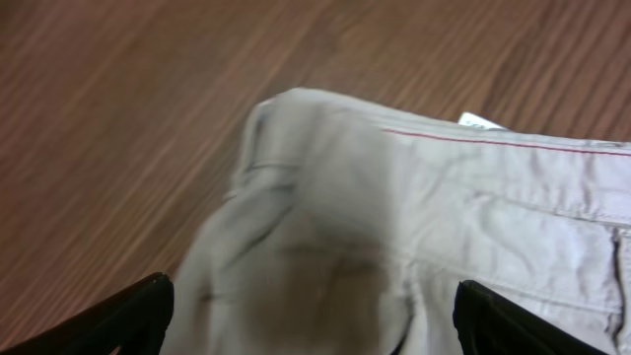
Operator: Is the khaki shorts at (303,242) positioned less than 3 inches from the arm's fingertips?
Robot: Yes
